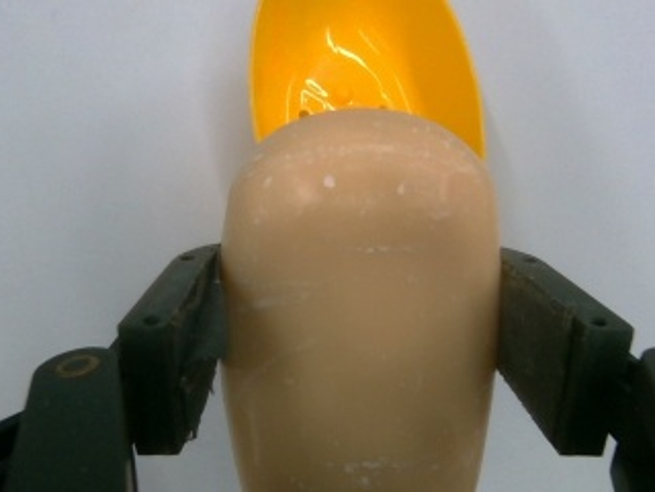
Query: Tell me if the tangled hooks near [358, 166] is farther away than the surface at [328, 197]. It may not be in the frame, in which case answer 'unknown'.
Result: unknown
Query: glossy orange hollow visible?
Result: Yes
